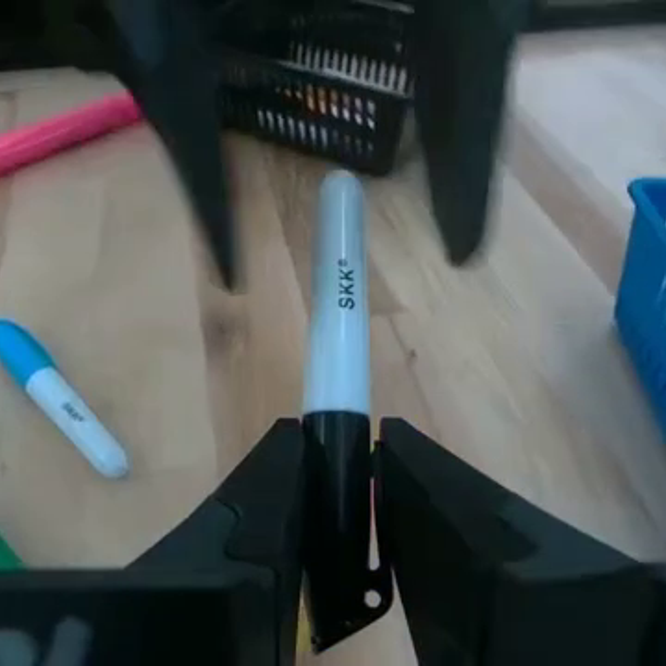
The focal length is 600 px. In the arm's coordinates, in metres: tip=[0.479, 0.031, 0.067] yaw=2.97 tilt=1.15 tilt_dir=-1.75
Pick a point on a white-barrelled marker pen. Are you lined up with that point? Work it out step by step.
White-barrelled marker pen: at (337, 315)
Going straight down, the gripper lands at: (342, 439)
Error right in the picture ≈ -0.002 m
Error up in the picture ≈ 0.016 m
Picture right, in the arm's axes = (cos(yaw), sin(yaw)) = (cos(2.97), sin(2.97)) = (-0.985, 0.171)
Picture up, in the arm's axes = (-sin(yaw), cos(yaw)) = (-0.171, -0.985)
Move = error right × picture right + error up × picture up = -0.002 × (-0.985, 0.171) + 0.016 × (-0.171, -0.985) = (-0.001, -0.016) m
Goal = tip + move = (0.479, 0.031) + (-0.001, -0.016) = (0.478, 0.015) m
Distance to move = √((-0.001)² + (-0.016)²) = 0.016 m
Lined up (within 0.02 m)? 0.016 < 0.02, so yes
